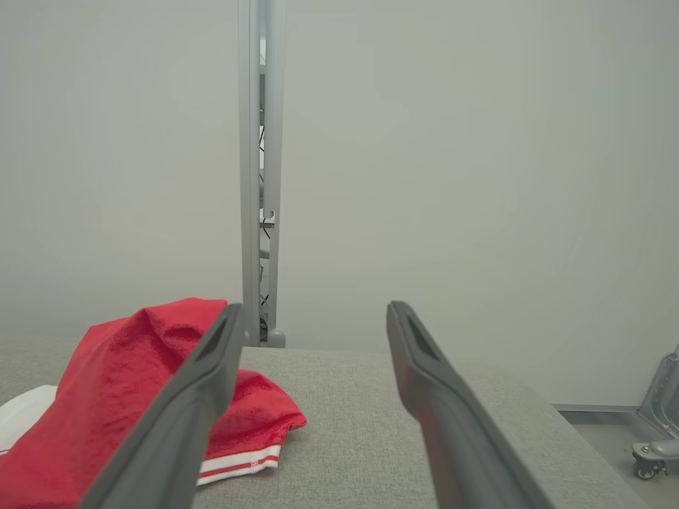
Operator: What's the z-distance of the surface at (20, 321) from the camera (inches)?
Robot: The camera is 26.0 inches from the surface at (20, 321).
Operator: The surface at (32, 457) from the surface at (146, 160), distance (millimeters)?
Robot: Roughly 546 millimeters in a straight line.
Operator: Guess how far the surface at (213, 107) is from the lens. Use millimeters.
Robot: That's 608 millimeters.
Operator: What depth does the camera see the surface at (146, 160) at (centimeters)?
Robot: Somewhere near 61.6 centimeters.
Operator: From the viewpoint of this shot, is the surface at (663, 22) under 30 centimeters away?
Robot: no
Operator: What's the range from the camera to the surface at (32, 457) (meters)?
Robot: Estimated at 0.184 meters.
